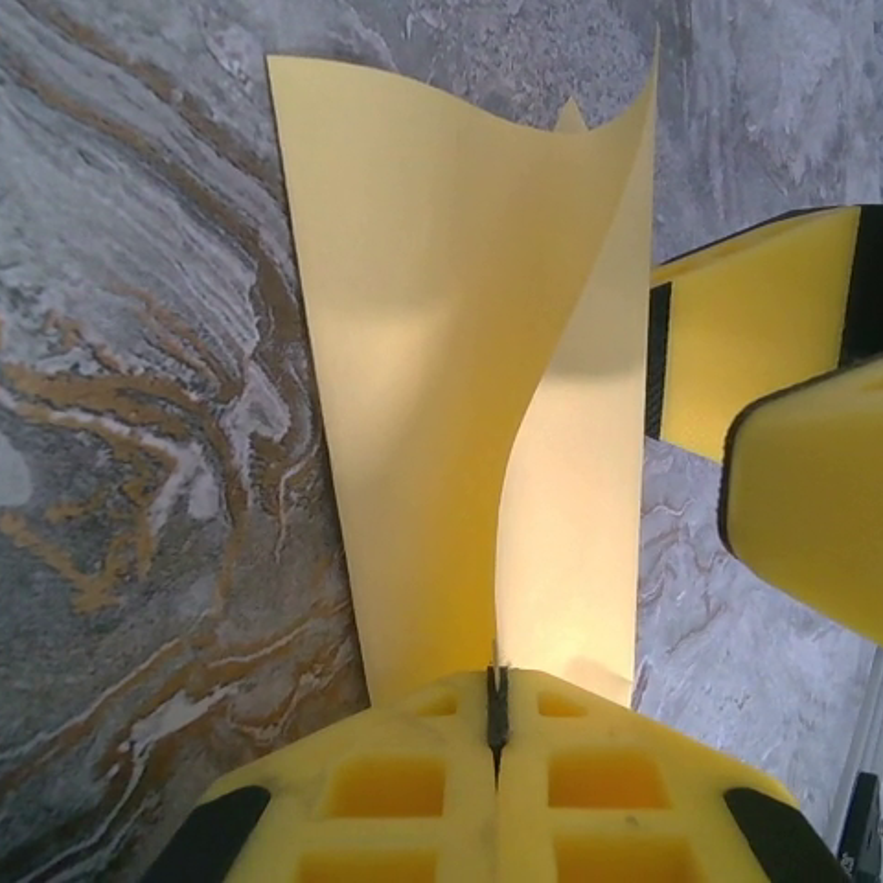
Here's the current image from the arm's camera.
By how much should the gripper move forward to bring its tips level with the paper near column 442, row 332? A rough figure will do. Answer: Roughly 3cm.
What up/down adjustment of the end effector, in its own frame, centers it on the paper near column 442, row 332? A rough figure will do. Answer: Nudge it 4cm up.
